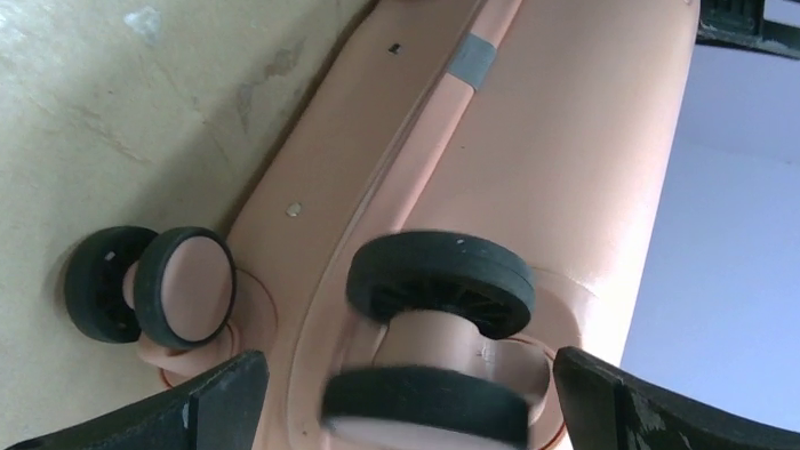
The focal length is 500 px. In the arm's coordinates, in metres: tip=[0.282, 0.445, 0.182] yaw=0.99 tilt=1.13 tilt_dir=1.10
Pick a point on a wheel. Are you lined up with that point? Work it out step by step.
Wheel: at (110, 250)
Where the gripper would land if it went straight down: (53, 186)
Offset right in the image: about 0.001 m
Offset up in the image: about -0.028 m
Image right, in the arm's axes = (cos(yaw), sin(yaw)) = (cos(0.99), sin(0.99)) = (0.549, 0.836)
Image up, in the arm's axes = (-sin(yaw), cos(yaw)) = (-0.836, 0.549)
Move = offset right * image right + offset up * image up = 0.001 * (0.549, 0.836) + (-0.028) * (-0.836, 0.549) = (0.024, -0.015) m
New position = tip + move = (0.282, 0.445) + (0.024, -0.015) = (0.306, 0.430) m
Distance to move = sqrt(0.024^2 + (-0.015)^2) = 0.028 m
Lined up (within 0.02 m)? 0.028 >= 0.02, so no
